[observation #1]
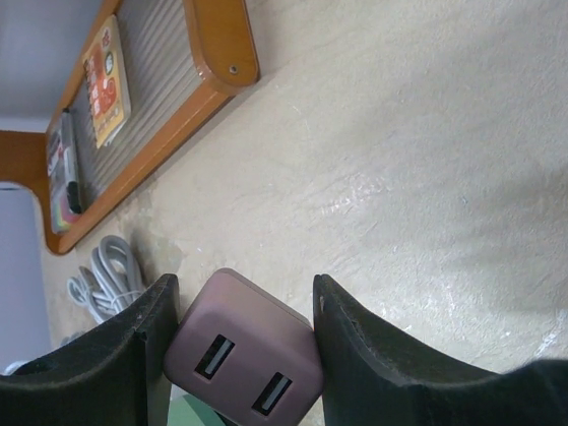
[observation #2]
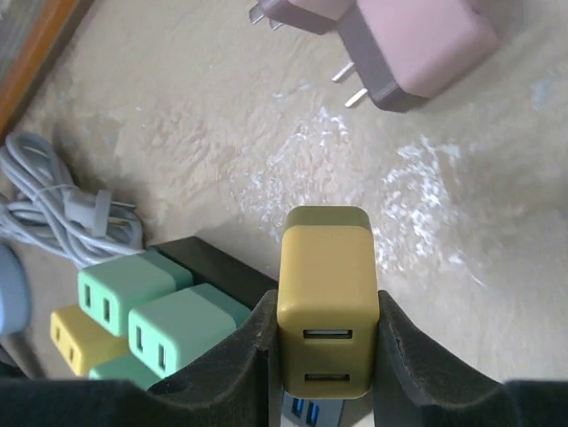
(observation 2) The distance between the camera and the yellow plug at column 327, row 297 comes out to four inches.
